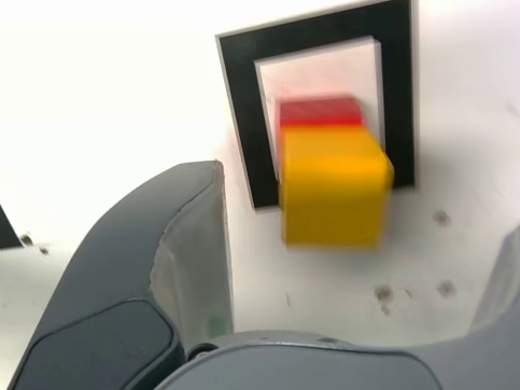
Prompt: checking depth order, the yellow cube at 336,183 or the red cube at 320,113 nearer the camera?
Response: the yellow cube

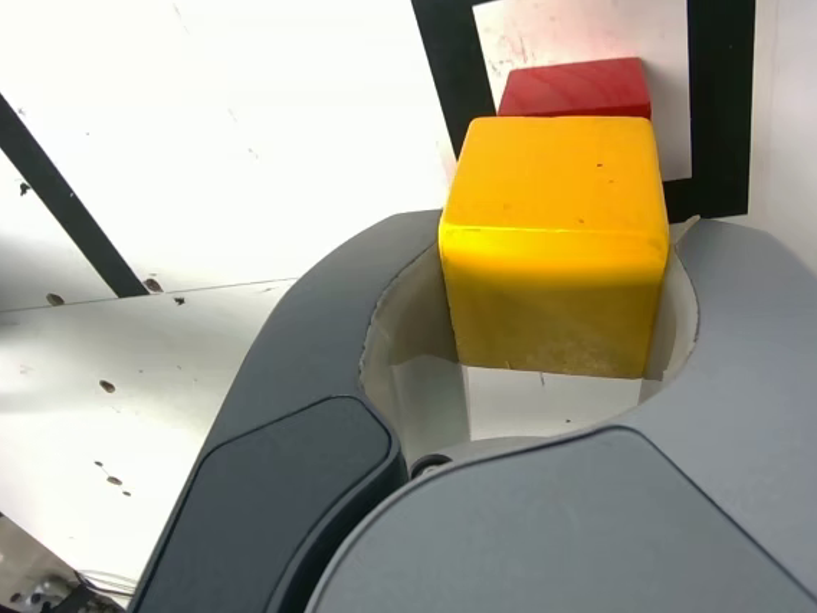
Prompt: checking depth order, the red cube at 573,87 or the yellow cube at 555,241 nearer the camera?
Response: the yellow cube

